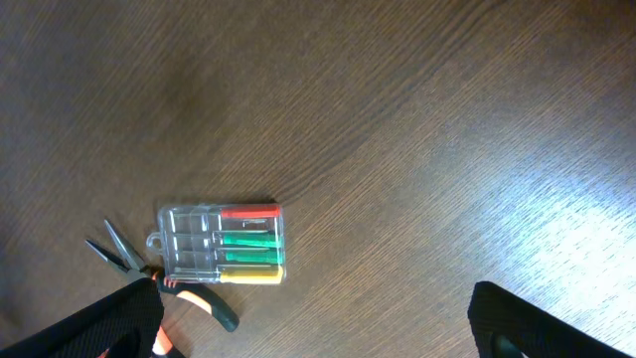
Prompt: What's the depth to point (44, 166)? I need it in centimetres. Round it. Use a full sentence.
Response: The distance from the camera to point (44, 166) is 31 centimetres.

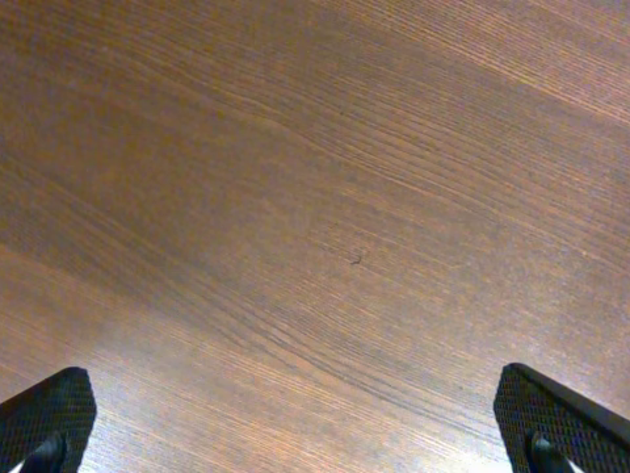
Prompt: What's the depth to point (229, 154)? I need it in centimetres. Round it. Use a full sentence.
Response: The distance from the camera to point (229, 154) is 34 centimetres.

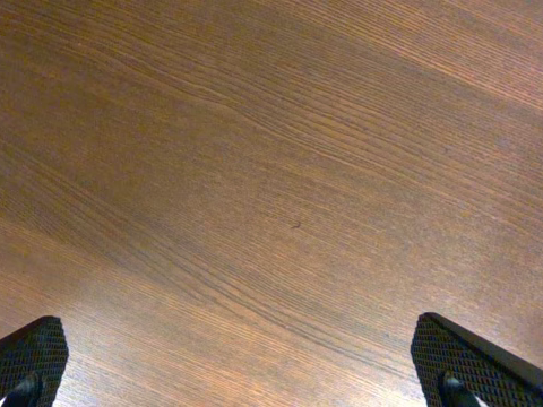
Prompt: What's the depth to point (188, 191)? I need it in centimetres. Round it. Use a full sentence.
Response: The distance from the camera to point (188, 191) is 34 centimetres.

